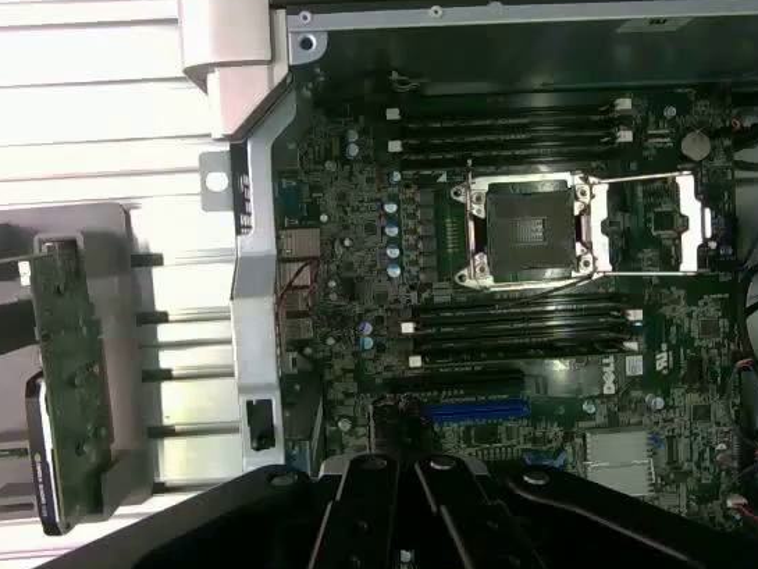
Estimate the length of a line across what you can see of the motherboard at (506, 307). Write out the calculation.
Physical span ≈ 24.4 cm
Opposite edges: (503, 94), (509, 462)
Apparent span = √((509 − 503)² + (462 − 94)²) = 368 px
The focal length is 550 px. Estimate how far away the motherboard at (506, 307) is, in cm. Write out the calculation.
Distance = focal length × physical span / apparent span = 550 × 24.4 / 368 = 36.5 cm
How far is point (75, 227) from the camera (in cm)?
36.7
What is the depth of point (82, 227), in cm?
36.6
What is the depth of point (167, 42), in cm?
36.8
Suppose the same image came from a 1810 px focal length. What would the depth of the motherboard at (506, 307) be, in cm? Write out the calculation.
Distance = focal length × physical span / apparent span = 1810 × 24.4 / 368 = 120.0 cm
